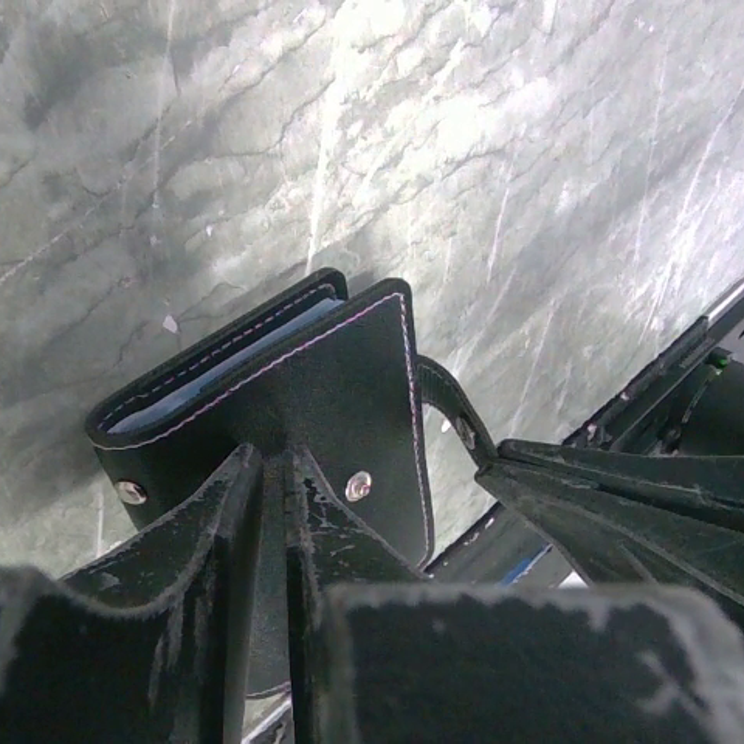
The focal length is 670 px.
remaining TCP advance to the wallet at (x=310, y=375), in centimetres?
approx. 1.5 centimetres
